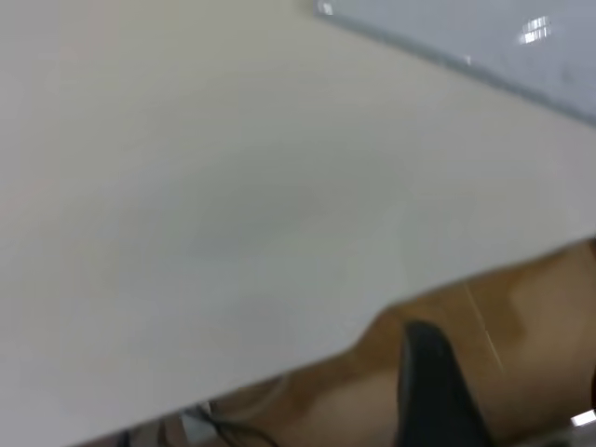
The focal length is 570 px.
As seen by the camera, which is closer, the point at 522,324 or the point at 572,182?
the point at 572,182

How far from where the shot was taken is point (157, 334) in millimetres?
454

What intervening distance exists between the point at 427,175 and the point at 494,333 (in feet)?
3.014

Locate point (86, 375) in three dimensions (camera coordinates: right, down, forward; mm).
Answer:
(-169, 113, 445)

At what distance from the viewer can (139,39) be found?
0.529 metres

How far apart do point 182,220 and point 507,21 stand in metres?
0.350

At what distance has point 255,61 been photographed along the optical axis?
52.4cm

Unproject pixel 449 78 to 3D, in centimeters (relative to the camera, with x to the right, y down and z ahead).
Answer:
(13.1, -13.7, 51.9)

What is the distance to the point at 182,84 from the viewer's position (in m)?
0.517

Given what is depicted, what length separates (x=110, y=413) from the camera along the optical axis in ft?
1.432

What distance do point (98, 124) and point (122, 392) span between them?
232mm

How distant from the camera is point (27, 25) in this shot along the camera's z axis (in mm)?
533

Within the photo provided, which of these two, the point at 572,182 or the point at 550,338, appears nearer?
the point at 572,182

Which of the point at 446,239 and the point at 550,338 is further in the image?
the point at 550,338

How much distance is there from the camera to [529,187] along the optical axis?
1.606ft

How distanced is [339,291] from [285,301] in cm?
4.5

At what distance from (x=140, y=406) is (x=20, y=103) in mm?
287

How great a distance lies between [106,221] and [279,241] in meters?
0.146

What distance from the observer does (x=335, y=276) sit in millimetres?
468

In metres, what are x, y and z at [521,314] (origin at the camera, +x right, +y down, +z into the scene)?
(0.497, 0.192, 1.313)

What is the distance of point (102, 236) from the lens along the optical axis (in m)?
0.478
